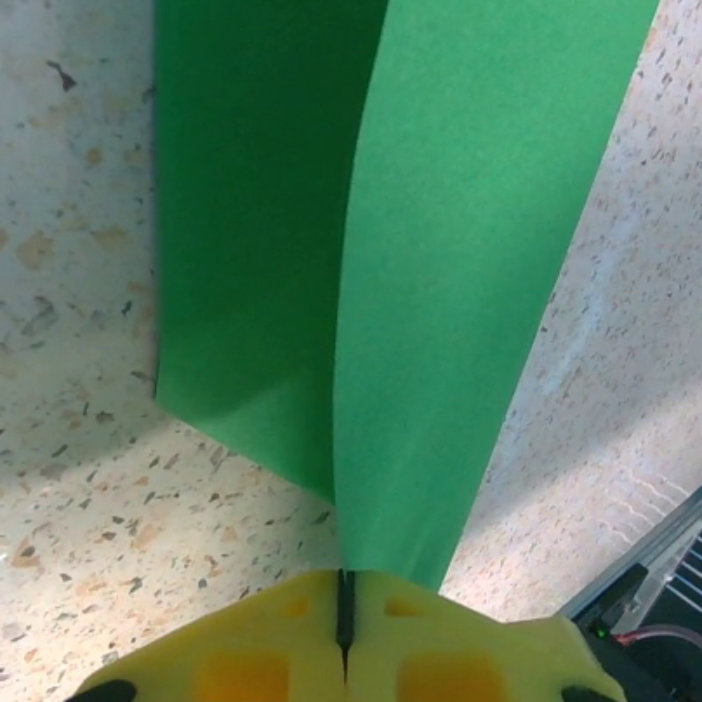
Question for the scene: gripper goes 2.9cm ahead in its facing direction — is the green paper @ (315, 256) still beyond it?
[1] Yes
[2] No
[2]
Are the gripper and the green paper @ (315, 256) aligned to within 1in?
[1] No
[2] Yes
[1]
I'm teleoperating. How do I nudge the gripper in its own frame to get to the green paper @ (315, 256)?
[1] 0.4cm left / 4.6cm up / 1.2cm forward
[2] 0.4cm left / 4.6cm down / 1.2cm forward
[1]
